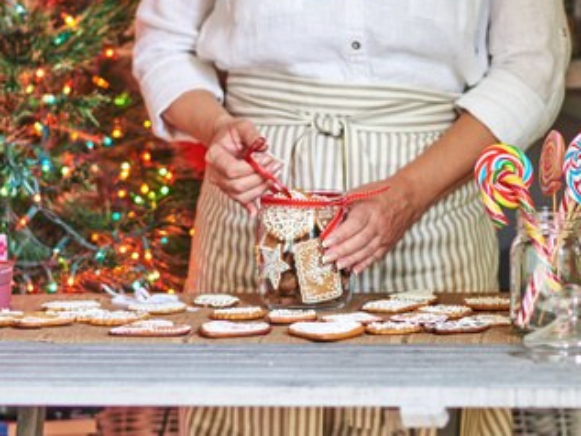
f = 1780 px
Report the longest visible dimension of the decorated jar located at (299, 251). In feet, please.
Looks like 0.4 feet.
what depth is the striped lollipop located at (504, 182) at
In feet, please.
About 6.5 feet from the camera.
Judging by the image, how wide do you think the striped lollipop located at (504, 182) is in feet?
Looks like 0.2 feet.
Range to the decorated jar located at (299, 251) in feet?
I'd estimate 6.7 feet.
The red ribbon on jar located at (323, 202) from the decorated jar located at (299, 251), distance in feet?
Straight line: 0.2 feet.
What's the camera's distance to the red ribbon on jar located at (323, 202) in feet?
6.7 feet or so.
